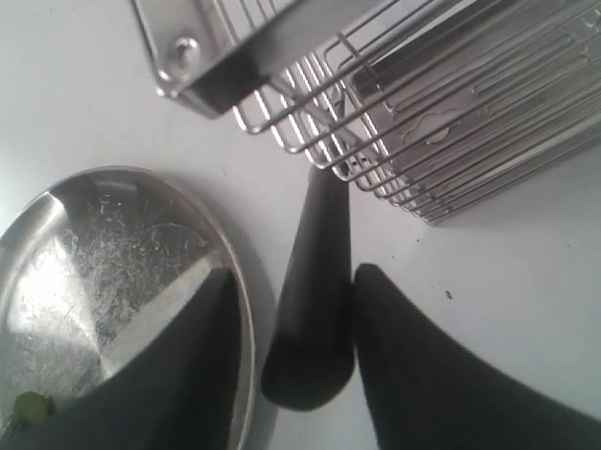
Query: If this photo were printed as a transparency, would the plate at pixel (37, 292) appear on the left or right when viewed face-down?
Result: right
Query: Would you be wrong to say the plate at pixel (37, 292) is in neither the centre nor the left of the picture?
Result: yes
